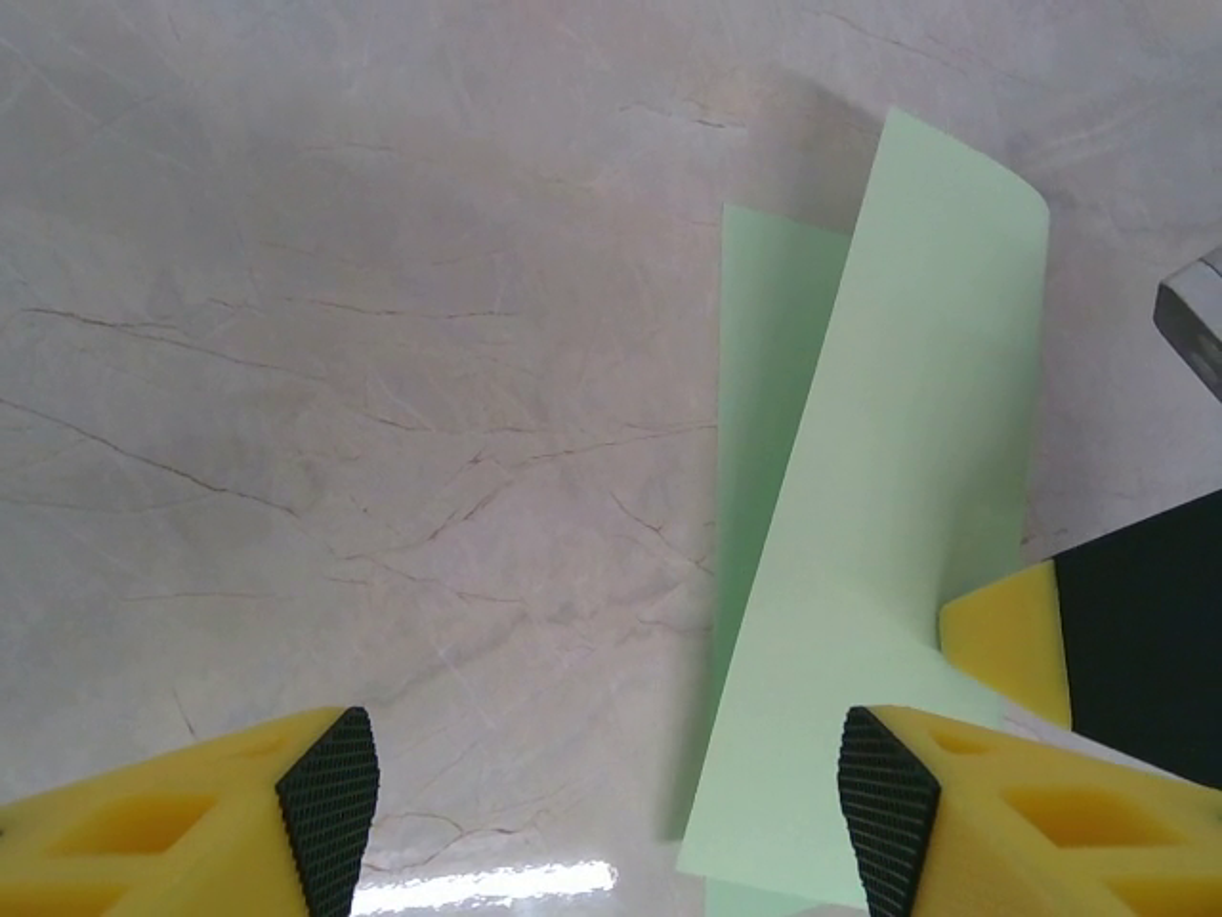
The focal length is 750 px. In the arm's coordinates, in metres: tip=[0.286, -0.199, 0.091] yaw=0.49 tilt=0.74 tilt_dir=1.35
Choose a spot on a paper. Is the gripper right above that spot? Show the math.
Paper: pixel (898, 516)
Going straight down, the gripper lands at: (422, 654)
Offset right in the picture ~ 0.122 m
Offset up in the picture ~ 0.028 m
Picture right, in the arm's axes = (cos(yaw), sin(yaw)) = (cos(0.49), sin(0.49)) = (0.882, 0.471)
Picture up, in the arm's axes = (-sin(yaw), cos(yaw)) = (-0.471, 0.882)
Move = offset right * picture right + offset up * picture up = 0.122 * (0.882, 0.471) + 0.028 * (-0.471, 0.882) = (0.094, 0.082) m
New position = tip + move = (0.286, -0.199) + (0.094, 0.082) = (0.380, -0.117) m
Distance to move = sqrt(0.094**2 + 0.082**2) = 0.125 m
Lined up (within 0.02 m)? 0.125 >= 0.02, so no
